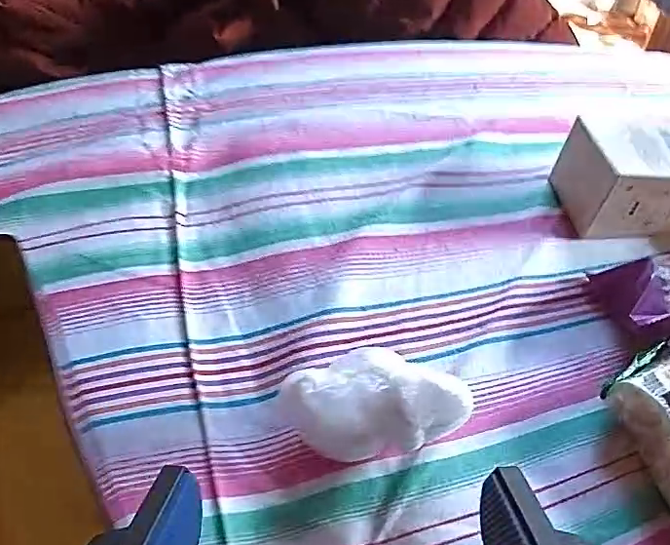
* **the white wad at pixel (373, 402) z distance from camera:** 205 millimetres
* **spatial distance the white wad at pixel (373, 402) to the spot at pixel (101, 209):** 180 millimetres
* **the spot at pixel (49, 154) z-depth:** 319 millimetres
